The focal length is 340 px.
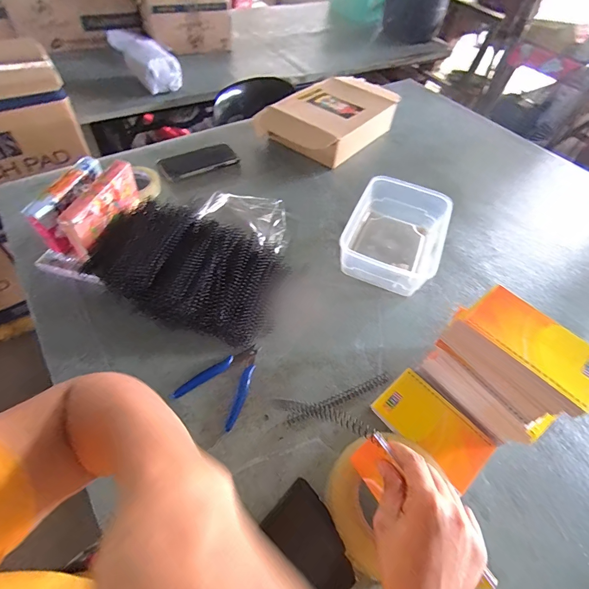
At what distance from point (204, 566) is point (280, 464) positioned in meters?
0.332

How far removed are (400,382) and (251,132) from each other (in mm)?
702

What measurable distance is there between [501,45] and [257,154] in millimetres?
1955

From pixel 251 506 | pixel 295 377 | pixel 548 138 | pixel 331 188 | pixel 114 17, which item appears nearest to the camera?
pixel 251 506

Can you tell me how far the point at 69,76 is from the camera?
135.7 cm

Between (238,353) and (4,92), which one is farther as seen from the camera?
(4,92)

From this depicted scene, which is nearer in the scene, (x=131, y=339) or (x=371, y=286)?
(x=131, y=339)

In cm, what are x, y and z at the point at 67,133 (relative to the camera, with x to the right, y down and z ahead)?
(-73.7, -52.4, 110.5)

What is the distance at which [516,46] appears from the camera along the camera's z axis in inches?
70.03

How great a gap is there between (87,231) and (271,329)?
0.321 m

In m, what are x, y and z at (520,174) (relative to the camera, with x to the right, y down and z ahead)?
(0.592, -0.314, 0.890)

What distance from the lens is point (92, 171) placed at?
0.564 meters

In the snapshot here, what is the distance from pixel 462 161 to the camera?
2.990 feet

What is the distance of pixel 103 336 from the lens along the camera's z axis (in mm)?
503

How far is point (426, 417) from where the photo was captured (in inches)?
16.54

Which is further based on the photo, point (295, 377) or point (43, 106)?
point (43, 106)

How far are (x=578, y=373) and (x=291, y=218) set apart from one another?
0.499 meters

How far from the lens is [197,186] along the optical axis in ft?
2.408

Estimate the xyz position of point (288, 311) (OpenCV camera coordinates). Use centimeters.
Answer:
(-1.0, 2.7, 54.2)

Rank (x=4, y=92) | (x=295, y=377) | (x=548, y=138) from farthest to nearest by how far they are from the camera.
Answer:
(x=548, y=138) → (x=4, y=92) → (x=295, y=377)

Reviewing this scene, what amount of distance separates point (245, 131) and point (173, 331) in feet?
1.908

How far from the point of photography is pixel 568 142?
1.602 m

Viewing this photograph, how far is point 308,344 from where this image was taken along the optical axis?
513 millimetres
